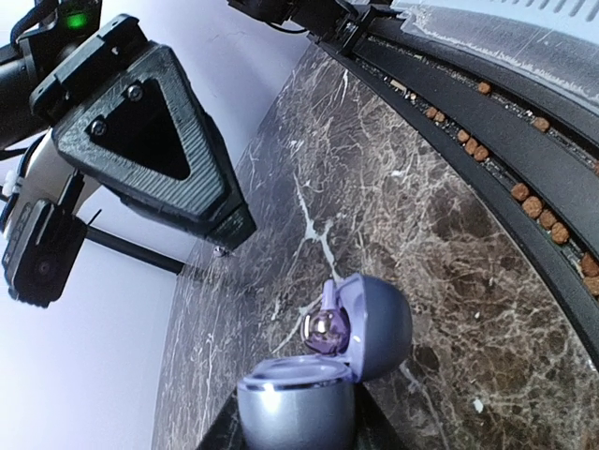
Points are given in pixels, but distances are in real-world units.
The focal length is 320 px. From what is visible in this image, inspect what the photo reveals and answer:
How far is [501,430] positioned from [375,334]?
6.9 centimetres

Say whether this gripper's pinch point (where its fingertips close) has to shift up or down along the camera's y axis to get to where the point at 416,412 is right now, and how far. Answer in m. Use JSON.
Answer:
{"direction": "down", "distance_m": 0.021}

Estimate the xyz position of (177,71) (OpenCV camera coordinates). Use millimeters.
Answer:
(-47, -63, 116)

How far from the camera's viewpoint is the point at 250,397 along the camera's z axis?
0.197 ft

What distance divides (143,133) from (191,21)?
56.7 centimetres

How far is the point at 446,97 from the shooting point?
0.160 meters

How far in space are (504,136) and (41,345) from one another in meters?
0.839

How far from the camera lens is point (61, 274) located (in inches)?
5.61

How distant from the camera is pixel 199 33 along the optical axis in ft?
1.809

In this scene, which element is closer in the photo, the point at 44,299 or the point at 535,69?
the point at 535,69

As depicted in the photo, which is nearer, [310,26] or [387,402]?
[387,402]

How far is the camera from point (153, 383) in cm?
63.9

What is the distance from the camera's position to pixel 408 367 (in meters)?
0.123

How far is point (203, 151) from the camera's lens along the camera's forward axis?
4.31 inches

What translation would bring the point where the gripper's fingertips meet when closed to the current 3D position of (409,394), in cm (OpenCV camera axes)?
(4.7, 1.6, 2.3)

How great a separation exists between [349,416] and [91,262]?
36.06 inches

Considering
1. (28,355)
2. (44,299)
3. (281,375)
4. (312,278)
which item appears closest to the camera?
(281,375)

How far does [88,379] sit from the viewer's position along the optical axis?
55.6 cm

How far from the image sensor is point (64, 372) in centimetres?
53.0

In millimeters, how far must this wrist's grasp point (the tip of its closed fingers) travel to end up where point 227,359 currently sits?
242

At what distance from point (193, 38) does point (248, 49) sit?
4.61 inches

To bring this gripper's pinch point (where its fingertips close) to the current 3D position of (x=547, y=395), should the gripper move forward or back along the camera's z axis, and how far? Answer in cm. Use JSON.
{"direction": "back", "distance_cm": 2.5}

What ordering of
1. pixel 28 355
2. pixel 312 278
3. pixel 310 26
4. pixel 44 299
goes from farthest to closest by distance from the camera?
1. pixel 28 355
2. pixel 310 26
3. pixel 312 278
4. pixel 44 299

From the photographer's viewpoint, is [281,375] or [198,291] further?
[198,291]

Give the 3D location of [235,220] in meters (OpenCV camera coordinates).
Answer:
(-0.023, -0.002, 0.131)

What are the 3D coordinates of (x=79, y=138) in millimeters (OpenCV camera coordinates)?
(-88, -36, 109)

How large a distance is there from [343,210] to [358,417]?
163 millimetres
